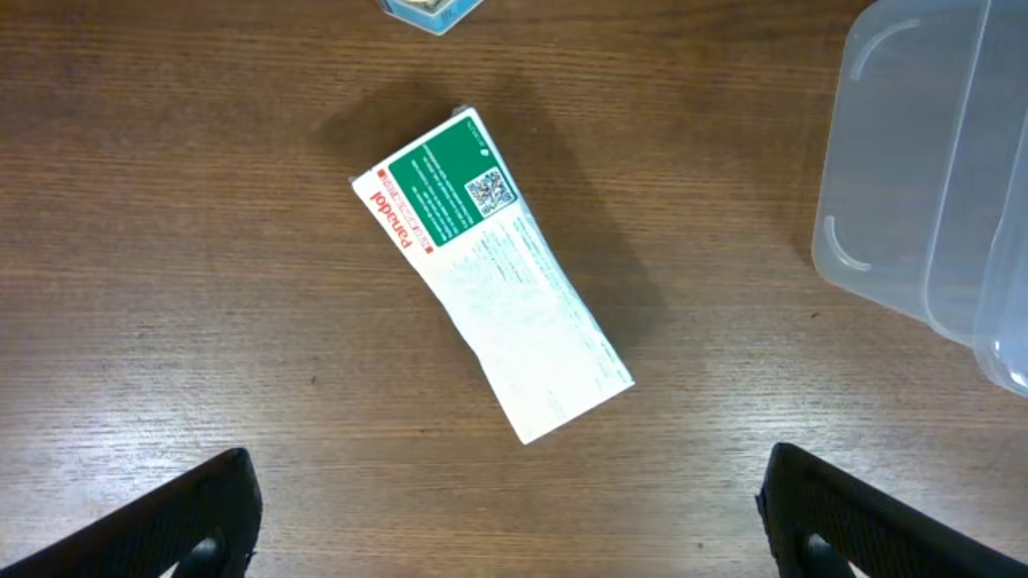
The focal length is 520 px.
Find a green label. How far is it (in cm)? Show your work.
Location: (447, 182)
Edge pixels: (428, 139), (479, 221)
Apparent size = √((479 − 428)² + (221 − 139)²) = 97 px
Real size ≈ 3.3 cm
Depth = focal length × real size ÷ apparent size = 520 × 3.3 ÷ 97 = 17.7 cm
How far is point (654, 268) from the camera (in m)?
0.224
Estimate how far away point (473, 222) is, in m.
0.186
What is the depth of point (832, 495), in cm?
7.5
